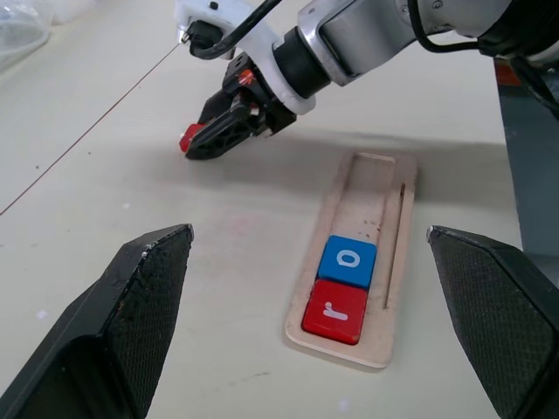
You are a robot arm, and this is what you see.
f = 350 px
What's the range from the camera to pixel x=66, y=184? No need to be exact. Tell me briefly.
Maybe 27 centimetres.
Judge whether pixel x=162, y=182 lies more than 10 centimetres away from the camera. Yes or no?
yes
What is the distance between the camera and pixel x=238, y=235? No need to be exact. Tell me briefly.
Roughly 23 centimetres.
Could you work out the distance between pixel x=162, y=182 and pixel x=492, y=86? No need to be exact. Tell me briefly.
The distance is about 33 centimetres.
